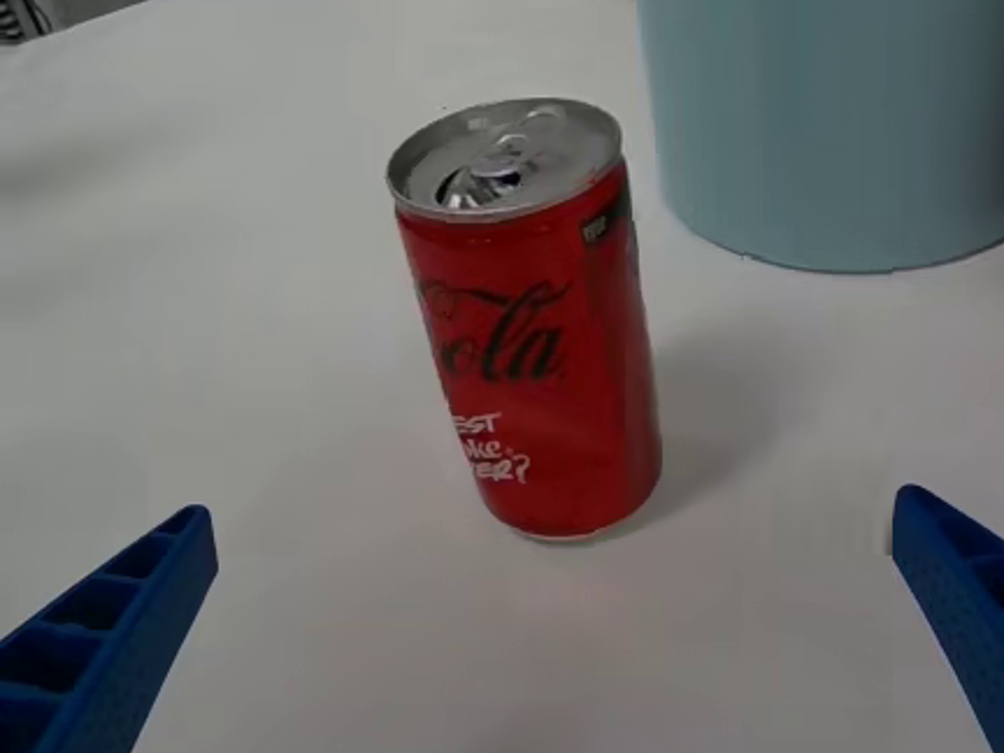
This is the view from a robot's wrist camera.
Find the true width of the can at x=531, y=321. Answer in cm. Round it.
Approx. 5 cm
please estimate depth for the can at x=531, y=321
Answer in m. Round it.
Approx. 0.19 m
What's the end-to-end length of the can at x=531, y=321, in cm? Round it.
Approx. 11 cm
